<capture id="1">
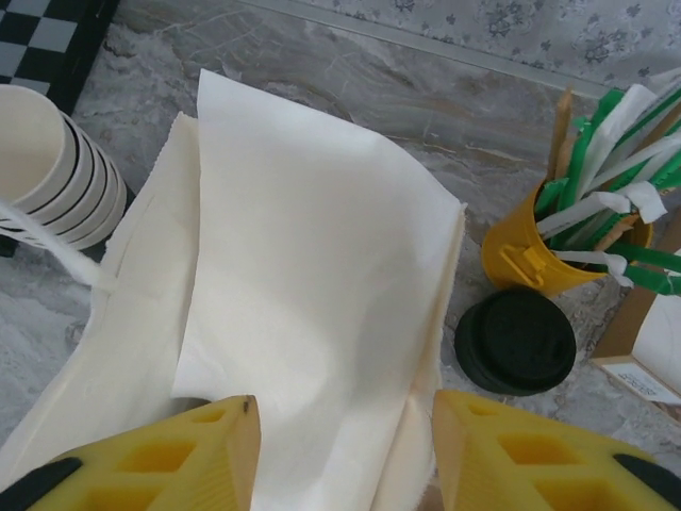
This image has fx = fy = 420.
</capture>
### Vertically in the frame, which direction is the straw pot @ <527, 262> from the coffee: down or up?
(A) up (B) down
A

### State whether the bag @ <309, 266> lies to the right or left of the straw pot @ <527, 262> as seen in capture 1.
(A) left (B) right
A

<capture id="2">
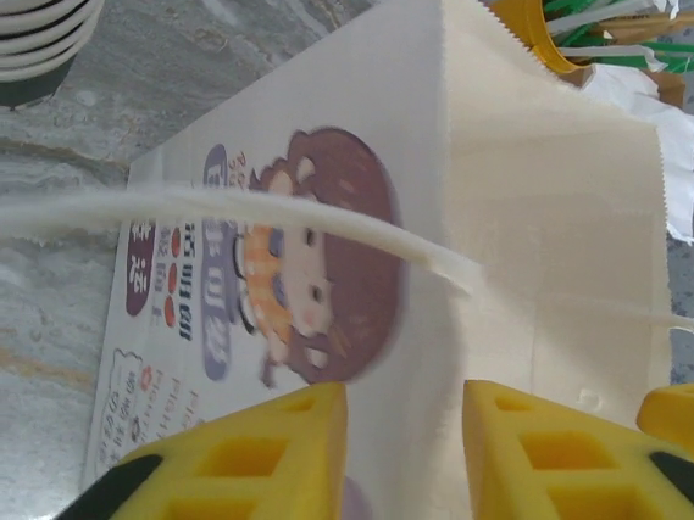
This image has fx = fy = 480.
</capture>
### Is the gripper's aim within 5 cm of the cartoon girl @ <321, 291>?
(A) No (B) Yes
B

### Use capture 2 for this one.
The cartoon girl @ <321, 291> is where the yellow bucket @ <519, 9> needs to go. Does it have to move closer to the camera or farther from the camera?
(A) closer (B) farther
A

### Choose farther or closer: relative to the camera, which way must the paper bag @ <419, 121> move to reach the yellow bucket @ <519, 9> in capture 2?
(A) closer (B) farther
B

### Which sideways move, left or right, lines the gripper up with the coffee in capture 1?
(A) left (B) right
B

